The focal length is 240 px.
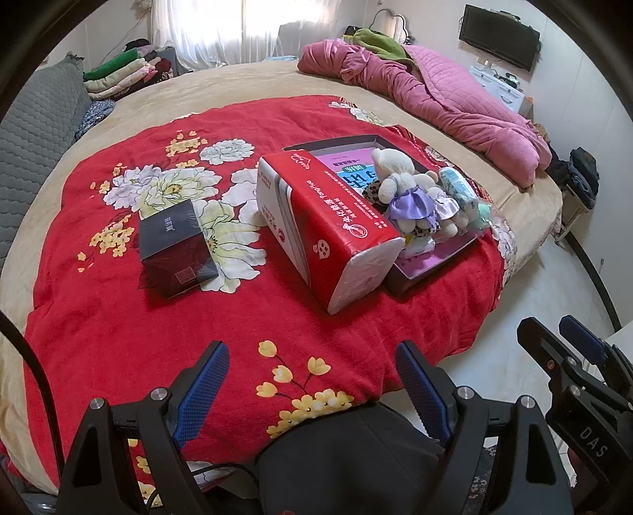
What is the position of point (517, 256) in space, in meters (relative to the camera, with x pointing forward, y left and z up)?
(0.373, -0.423, 0.042)

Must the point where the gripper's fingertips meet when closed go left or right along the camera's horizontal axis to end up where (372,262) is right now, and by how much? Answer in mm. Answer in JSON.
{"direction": "right", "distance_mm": 50}

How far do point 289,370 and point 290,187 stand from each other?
0.562 feet

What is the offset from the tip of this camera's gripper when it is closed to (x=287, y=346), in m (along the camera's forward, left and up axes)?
(0.086, 0.025, -0.029)

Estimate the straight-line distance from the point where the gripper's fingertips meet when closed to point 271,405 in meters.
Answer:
0.098

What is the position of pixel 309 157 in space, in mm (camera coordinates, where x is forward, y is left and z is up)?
(267, 6, 142)

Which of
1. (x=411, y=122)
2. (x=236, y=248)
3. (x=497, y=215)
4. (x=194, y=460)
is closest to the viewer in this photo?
(x=194, y=460)

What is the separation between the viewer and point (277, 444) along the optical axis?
18.0 cm

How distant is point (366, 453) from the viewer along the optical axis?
0.169m

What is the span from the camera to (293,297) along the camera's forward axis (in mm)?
254

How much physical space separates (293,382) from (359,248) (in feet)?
0.415

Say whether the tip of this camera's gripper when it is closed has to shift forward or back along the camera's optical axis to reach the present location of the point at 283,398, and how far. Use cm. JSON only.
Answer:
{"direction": "forward", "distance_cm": 5.8}

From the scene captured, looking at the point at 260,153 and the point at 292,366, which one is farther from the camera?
the point at 260,153

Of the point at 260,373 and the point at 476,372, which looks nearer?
the point at 260,373

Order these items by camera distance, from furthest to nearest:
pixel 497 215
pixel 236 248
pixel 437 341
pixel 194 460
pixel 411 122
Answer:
pixel 411 122
pixel 497 215
pixel 236 248
pixel 437 341
pixel 194 460

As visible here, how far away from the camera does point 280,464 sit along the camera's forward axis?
0.551ft

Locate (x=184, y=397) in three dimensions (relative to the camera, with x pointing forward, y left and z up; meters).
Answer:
(0.071, 0.047, -0.044)

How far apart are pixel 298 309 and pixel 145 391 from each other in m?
0.181

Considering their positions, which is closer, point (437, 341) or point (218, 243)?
point (437, 341)

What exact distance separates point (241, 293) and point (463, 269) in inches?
11.41

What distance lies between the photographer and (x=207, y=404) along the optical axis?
8.5 cm

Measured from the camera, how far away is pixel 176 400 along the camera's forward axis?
0.226 feet

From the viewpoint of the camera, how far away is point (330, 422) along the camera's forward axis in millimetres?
191

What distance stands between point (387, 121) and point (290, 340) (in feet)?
2.264

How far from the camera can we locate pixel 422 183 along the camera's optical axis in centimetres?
29.7

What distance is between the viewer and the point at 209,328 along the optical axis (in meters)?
0.229

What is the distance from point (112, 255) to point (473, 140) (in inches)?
35.90
